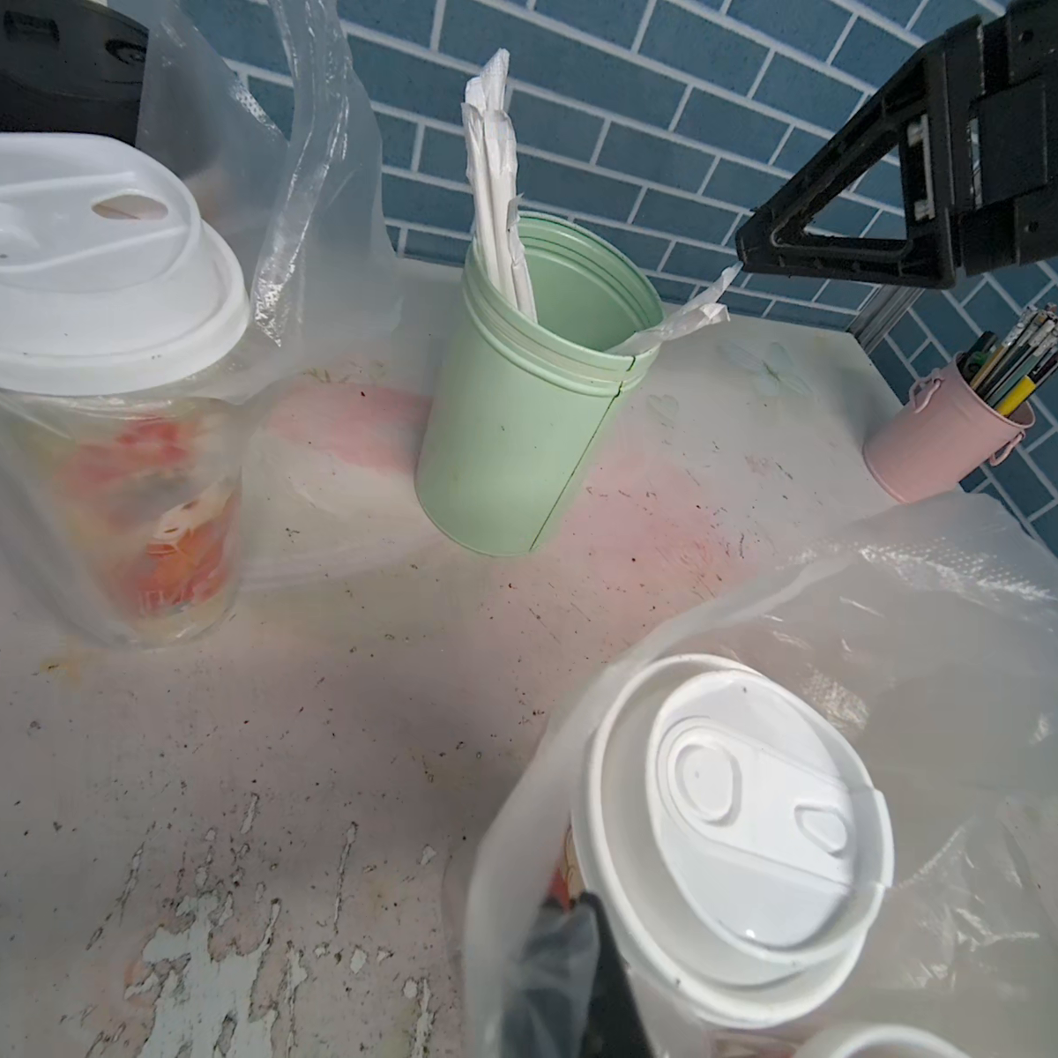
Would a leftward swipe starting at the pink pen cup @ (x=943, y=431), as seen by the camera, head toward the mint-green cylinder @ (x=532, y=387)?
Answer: yes
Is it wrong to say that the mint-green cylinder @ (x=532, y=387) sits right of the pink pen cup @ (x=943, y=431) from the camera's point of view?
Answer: yes
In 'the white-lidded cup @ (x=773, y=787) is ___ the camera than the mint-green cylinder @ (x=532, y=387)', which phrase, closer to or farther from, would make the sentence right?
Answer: closer to
